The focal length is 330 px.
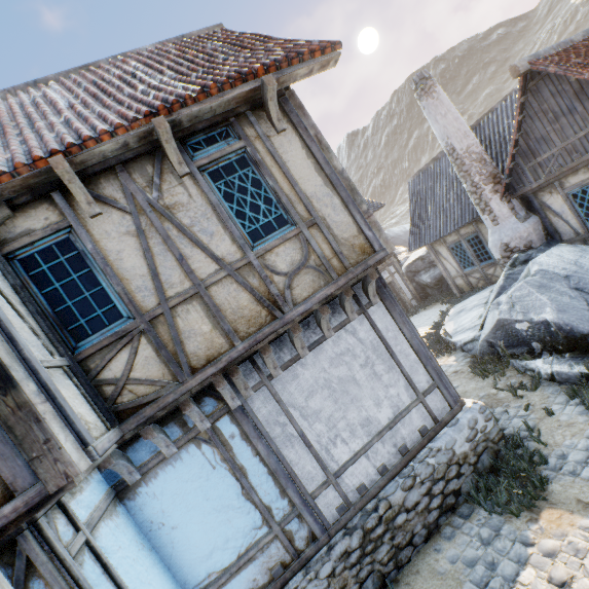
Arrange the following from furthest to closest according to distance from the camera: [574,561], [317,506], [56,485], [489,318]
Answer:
1. [489,318]
2. [317,506]
3. [574,561]
4. [56,485]

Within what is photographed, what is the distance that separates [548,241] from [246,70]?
10360 mm

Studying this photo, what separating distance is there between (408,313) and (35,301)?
1674 cm

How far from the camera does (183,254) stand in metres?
4.35

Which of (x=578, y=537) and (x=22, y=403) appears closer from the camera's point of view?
(x=22, y=403)

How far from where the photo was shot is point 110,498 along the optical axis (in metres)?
3.96

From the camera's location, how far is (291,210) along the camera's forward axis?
15.7ft

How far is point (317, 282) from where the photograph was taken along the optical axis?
4.74 metres

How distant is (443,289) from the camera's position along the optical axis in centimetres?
1720

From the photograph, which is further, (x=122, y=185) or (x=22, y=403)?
(x=122, y=185)

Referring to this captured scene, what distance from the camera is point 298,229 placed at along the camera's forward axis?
478 cm

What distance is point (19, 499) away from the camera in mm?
2522

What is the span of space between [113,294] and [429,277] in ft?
54.8

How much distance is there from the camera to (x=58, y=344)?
3744 mm

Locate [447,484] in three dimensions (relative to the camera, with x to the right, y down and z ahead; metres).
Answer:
(2.47, 3.06, 5.07)

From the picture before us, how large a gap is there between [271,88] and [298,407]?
455cm

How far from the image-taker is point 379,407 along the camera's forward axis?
5.25m

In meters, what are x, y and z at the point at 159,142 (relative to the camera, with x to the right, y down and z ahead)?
(-1.71, -1.94, 4.36)

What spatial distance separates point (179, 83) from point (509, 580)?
7.73 m

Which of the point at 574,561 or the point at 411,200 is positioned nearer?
the point at 574,561

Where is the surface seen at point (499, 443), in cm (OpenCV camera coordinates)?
(353, 257, 543)

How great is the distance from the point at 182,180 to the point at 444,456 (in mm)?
5750

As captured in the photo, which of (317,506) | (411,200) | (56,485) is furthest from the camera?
(411,200)
